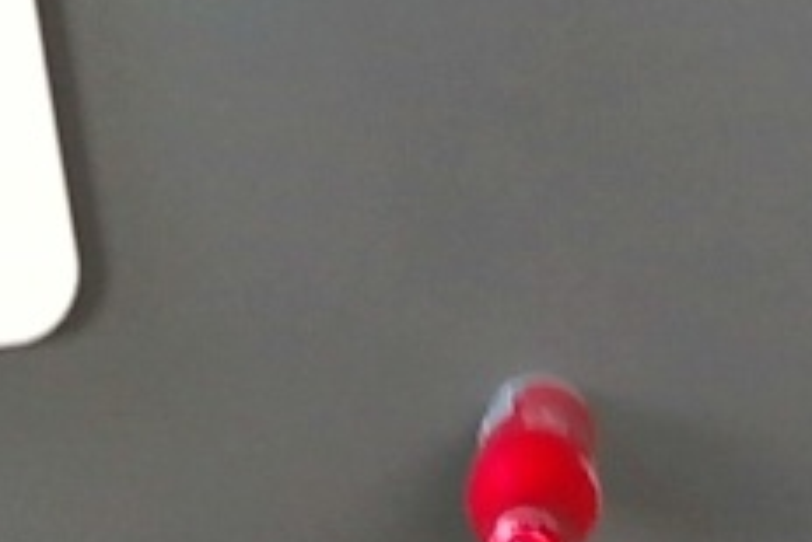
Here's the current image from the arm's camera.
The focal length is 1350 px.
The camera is 605 mm above the table.
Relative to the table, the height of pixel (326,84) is 0 mm.
